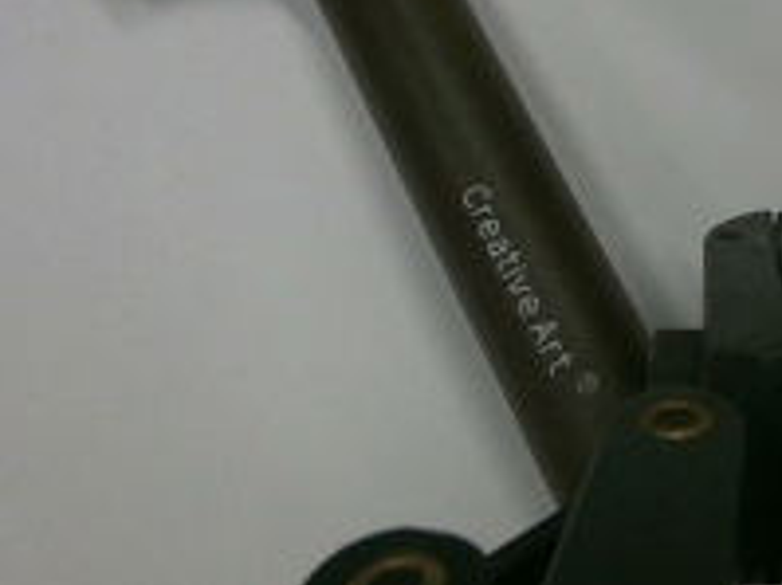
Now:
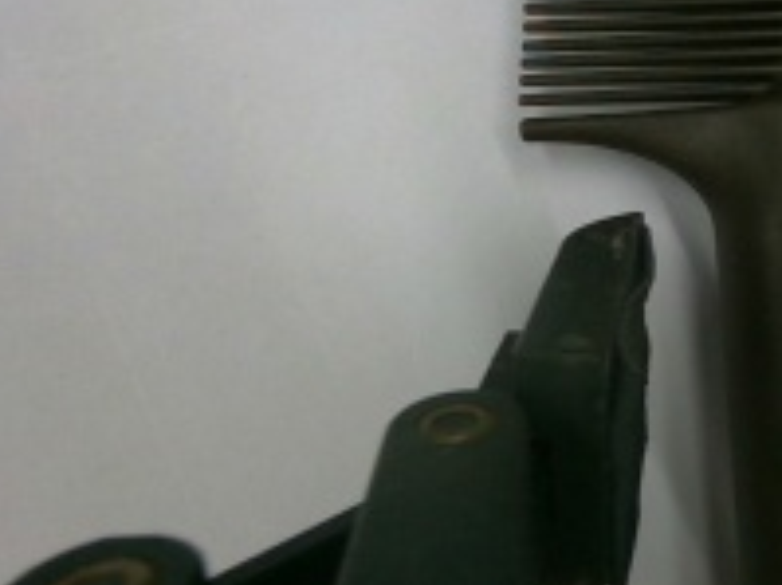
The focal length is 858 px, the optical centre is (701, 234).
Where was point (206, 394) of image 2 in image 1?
out of view
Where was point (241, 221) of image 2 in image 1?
out of view
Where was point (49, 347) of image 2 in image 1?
out of view
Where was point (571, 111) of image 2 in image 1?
out of view
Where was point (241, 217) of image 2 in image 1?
out of view
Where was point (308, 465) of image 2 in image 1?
out of view
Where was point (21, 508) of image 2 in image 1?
out of view
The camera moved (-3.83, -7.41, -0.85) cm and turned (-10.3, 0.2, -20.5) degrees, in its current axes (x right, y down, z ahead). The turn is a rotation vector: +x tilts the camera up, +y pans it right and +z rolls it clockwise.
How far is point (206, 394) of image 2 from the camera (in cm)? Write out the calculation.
In image 1: out of view, so can't triangulate
Depth: about 11.6 cm
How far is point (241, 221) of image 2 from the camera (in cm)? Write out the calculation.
In image 1: out of view, so can't triangulate
Depth: about 11.8 cm
